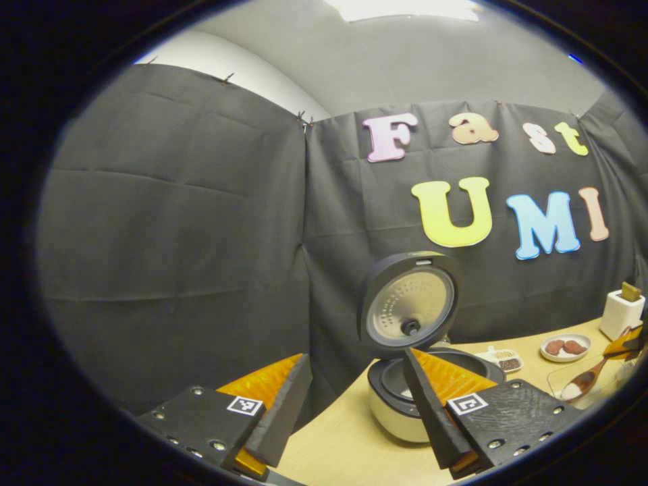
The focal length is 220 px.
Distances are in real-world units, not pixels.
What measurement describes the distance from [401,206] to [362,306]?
2.149 ft

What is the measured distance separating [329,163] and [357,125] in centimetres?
34.7

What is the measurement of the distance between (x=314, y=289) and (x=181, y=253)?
0.635 meters

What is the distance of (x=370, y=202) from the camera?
38.35 inches

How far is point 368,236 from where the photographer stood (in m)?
0.941

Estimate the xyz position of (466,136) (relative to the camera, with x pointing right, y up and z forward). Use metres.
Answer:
(0.711, 0.643, 0.805)

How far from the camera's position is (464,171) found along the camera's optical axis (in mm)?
787

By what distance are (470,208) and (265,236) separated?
0.886 meters

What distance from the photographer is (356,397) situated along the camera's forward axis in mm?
427

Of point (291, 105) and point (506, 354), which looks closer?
point (506, 354)

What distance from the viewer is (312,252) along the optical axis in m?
1.055

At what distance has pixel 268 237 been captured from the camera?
91.9cm

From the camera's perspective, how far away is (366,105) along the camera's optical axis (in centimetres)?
238.7

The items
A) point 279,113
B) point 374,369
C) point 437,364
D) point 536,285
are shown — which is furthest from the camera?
point 279,113

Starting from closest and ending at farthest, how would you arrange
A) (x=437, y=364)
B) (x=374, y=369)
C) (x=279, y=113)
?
(x=437, y=364) < (x=374, y=369) < (x=279, y=113)

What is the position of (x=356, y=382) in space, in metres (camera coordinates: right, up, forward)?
(0.079, -0.474, 0.516)

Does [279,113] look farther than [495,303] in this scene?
Yes

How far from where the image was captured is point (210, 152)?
0.720 m

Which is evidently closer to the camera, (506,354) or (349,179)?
(506,354)

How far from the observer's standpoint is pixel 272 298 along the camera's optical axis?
2.817 ft

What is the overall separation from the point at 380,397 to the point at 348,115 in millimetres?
1544

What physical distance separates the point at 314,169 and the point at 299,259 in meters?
0.583

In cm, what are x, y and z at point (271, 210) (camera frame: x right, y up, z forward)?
(-24.2, 16.8, 95.8)
